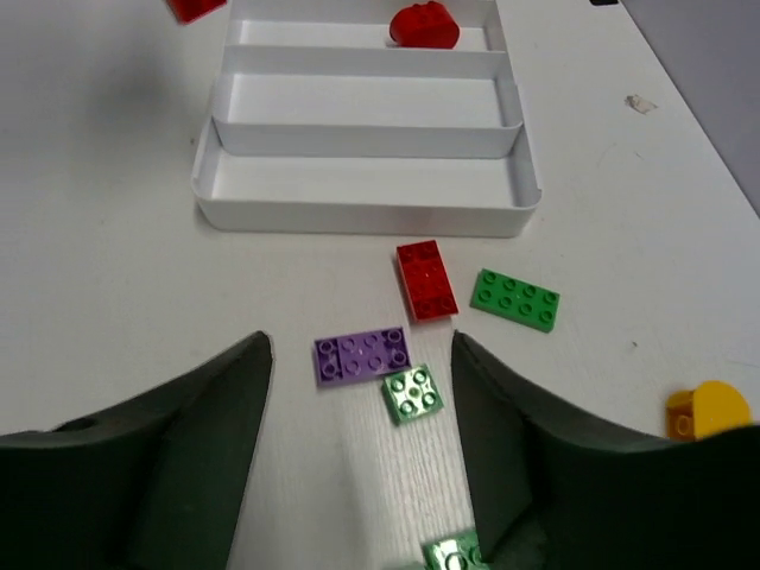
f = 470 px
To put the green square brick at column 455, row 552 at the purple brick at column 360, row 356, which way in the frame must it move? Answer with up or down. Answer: Up
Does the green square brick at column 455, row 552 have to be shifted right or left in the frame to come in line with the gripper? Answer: Left
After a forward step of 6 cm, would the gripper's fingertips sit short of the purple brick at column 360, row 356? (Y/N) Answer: Y
